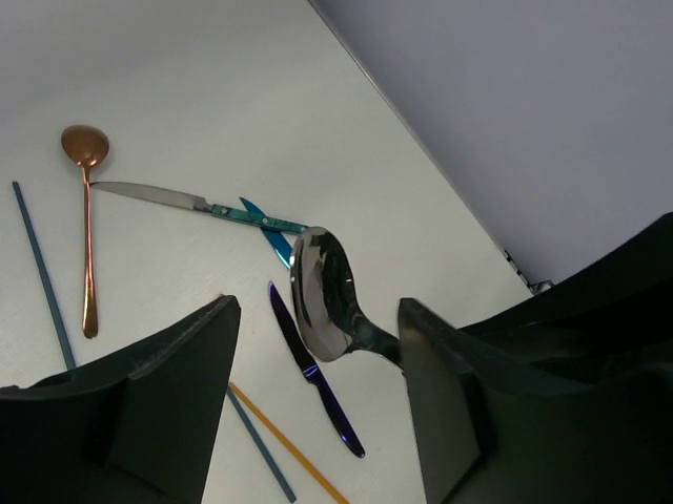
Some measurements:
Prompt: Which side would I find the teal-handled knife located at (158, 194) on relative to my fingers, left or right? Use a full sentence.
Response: The lateral correction needed for the teal-handled knife located at (158, 194) is to the left.

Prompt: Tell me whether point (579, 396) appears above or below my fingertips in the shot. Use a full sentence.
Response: Point (579, 396) appears below the fingertips in the shot.

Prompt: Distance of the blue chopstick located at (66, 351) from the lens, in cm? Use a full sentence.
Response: The camera depth at the blue chopstick located at (66, 351) is 34.0 cm.

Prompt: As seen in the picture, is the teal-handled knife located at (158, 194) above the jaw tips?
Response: Yes.

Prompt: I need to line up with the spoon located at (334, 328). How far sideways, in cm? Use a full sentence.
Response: The left-right offset of the spoon located at (334, 328) with respect to the end effector is 0.6 cm to the right.

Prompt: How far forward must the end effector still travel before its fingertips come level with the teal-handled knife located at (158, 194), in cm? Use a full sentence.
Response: The along-axis distance from the fingertips to the teal-handled knife located at (158, 194) works out to 22.9 cm.

